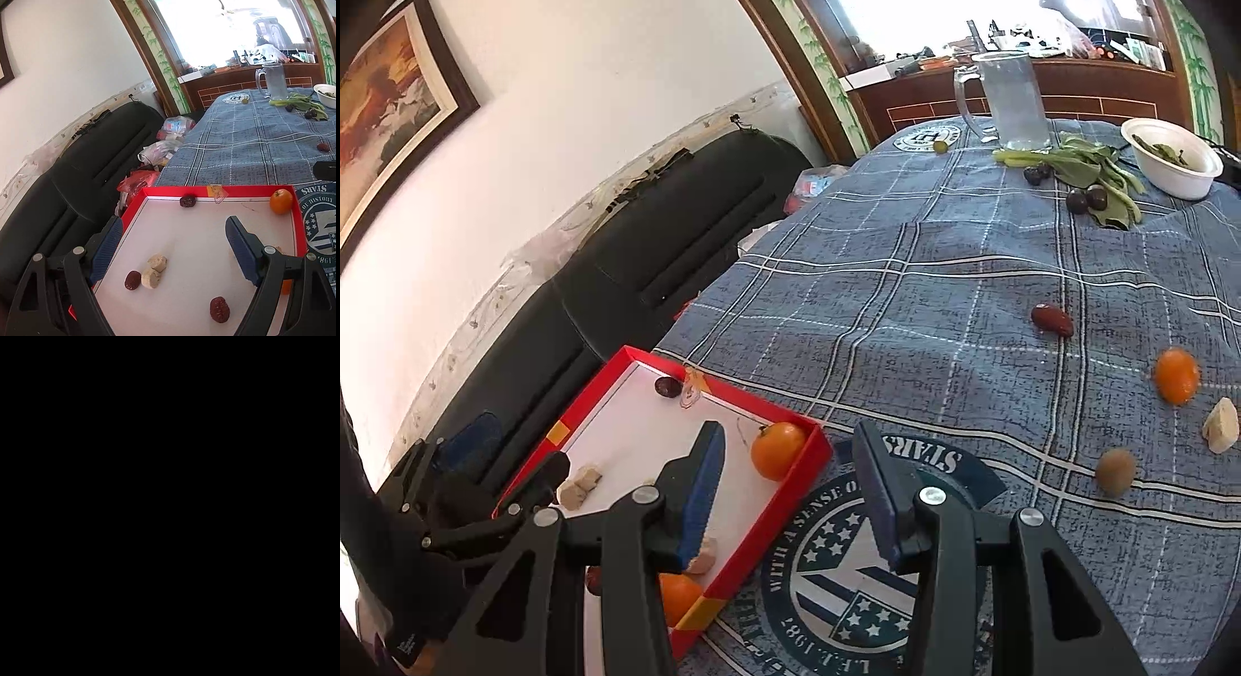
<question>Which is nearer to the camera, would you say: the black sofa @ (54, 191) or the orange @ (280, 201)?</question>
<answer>The orange</answer>
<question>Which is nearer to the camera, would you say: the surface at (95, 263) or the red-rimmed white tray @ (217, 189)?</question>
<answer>The surface at (95, 263)</answer>
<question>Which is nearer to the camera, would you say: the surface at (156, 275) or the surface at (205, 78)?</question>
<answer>The surface at (156, 275)</answer>
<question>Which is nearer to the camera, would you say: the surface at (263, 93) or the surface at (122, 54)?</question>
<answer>The surface at (263, 93)</answer>
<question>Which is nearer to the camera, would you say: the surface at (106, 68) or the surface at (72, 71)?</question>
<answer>The surface at (72, 71)</answer>
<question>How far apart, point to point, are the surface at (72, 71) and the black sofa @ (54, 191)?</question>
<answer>Approx. 916 mm</answer>
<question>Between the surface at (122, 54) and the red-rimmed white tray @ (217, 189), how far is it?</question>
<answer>Approx. 1662 mm</answer>
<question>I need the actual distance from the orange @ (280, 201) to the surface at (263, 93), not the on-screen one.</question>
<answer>Approx. 457 mm</answer>
